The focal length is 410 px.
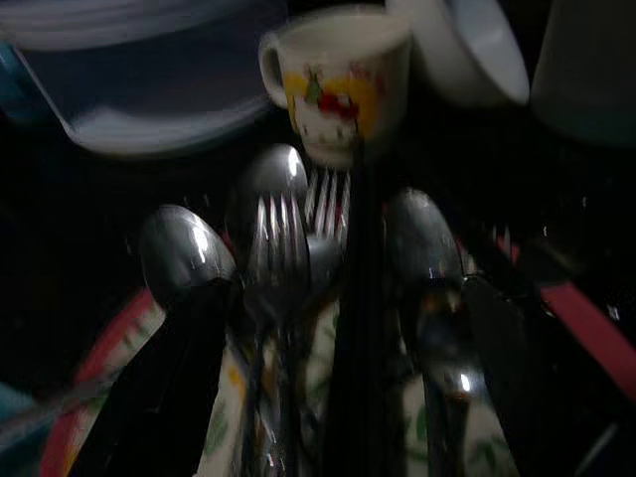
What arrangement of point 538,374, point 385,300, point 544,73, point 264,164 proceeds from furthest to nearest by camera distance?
point 544,73 → point 264,164 → point 385,300 → point 538,374

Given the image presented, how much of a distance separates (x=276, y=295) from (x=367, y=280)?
4.1 cm

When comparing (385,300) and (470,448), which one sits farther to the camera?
(385,300)

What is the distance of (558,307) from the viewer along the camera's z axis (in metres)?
0.159

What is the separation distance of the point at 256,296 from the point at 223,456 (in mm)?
65

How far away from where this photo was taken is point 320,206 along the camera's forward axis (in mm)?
212

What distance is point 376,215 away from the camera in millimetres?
202

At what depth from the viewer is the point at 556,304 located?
0.160m

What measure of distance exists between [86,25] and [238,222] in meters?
0.179

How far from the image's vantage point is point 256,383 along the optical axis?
152 mm

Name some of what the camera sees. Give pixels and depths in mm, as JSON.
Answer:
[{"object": "cutlery", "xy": [289, 248], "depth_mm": 194}]

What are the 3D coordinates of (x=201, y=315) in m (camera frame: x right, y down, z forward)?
(-0.025, 0.017, 0.086)

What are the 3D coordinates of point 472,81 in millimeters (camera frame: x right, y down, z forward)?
(101, -101, 265)

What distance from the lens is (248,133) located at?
34.2cm

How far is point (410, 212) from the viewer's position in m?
0.198

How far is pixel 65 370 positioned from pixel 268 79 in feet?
0.734

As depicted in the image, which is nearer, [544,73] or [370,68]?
[370,68]

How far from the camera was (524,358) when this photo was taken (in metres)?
0.077
